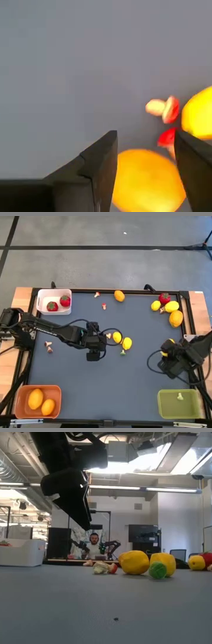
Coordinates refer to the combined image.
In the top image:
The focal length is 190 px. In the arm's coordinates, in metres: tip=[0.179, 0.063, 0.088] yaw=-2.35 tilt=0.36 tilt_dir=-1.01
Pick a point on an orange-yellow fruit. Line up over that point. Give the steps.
Orange-yellow fruit: at (145, 180)
Where the gripper would land: (132, 121)
Gap right in the picture ≈ 0.007 m
Gap up in the picture ≈ -0.046 m
Picture right, in the arm's axes = (cos(yaw), sin(yaw)) = (cos(-2.35), sin(-2.35)) = (-0.703, -0.711)
Picture up, in the arm's axes = (-sin(yaw), cos(yaw)) = (0.711, -0.703)
Move = gap right × picture right + gap up × picture up = 0.007 × (-0.703, -0.711) + (-0.046) × (0.711, -0.703) = (-0.038, 0.027) m
New position = tip + move = (0.179, 0.063) + (-0.038, 0.027) = (0.141, 0.090) m
Distance to move = √((-0.038)² + 0.027²) = 0.047 m
Lined up before moving (within 0.02 m)? 0.047 ≥ 0.02, so no
